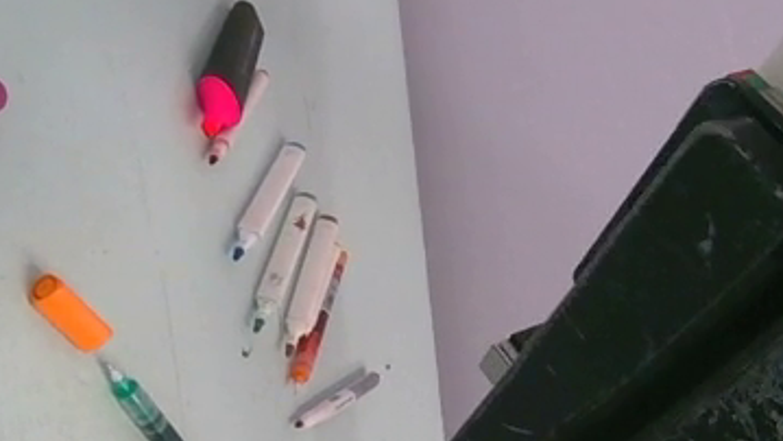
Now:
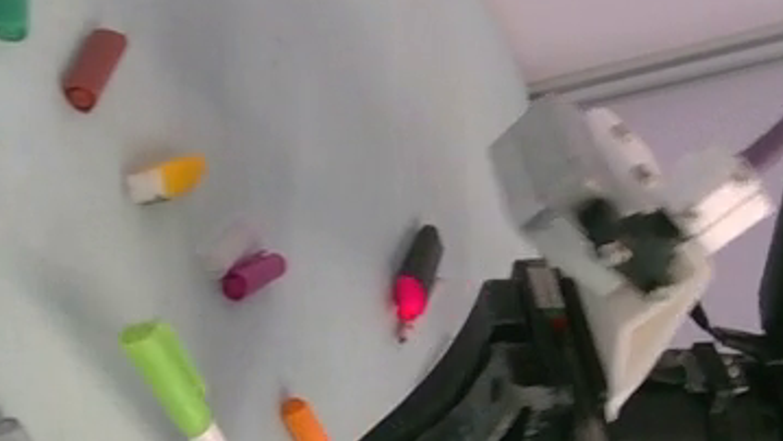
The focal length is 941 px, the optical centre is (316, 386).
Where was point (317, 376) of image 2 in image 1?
[80, 237]
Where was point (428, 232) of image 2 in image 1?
[241, 11]
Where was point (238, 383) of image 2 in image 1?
out of view
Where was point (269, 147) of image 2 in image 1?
out of view
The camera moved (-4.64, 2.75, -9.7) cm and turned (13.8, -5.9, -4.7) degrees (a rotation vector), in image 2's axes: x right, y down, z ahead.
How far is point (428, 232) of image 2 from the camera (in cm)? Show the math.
Same point in image 1: (241, 11)
Lens distortion: small
Without the rotation = (241, 11) rotated by (-13.8, 5.9, 4.7) degrees = (360, 255)
Parallax in x = 360 - 428 = -68 px
Pixels from centre = 360 - 316 = 44 px
Depth = (focal length * move right - pixels from centre * move ahead) / parallax = (941 * (-4.64) - 44 * (-9.7)) / (-68) = (-4366.24 - (-426.8)) / (-68) = -3939.44 / (-68) = 57.9 cm
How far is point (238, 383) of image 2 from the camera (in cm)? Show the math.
Same point in image 1: out of view, so can't triangulate
Depth ~ 37.5 cm
